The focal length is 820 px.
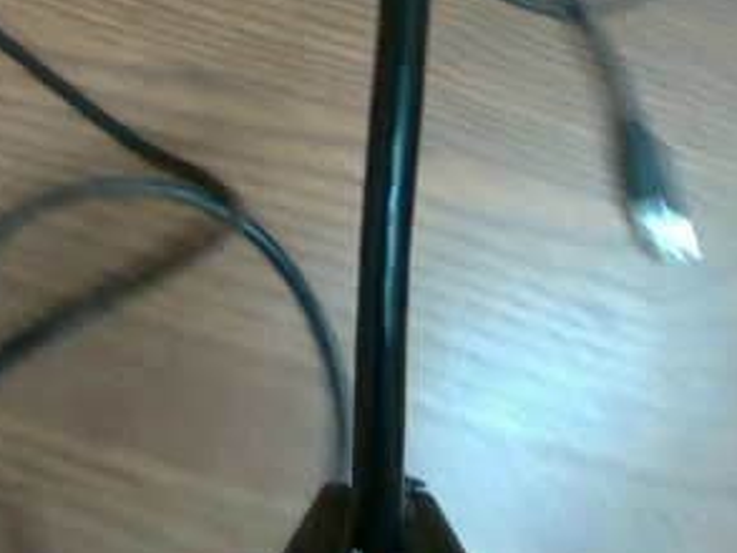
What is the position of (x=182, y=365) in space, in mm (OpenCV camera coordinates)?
(-59, 28, 261)

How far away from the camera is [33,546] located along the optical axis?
0.253 metres

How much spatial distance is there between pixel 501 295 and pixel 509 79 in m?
0.074

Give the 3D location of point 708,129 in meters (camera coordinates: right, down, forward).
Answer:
(0.118, -0.051, 0.277)

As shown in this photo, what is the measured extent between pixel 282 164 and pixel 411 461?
0.104 metres

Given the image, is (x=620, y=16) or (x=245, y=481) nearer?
(x=245, y=481)

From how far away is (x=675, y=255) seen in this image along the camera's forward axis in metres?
0.272

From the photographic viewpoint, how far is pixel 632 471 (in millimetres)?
265

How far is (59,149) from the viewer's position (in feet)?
0.872

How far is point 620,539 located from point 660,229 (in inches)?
3.98

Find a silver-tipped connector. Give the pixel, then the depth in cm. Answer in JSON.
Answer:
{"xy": [657, 217], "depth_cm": 26.9}

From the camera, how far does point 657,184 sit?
0.269 metres

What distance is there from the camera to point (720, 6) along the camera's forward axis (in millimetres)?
282

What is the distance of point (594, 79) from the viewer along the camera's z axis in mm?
277

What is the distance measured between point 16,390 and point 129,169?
7.8 centimetres

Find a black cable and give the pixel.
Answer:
(391, 214)

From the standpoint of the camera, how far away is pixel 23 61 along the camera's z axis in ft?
0.874
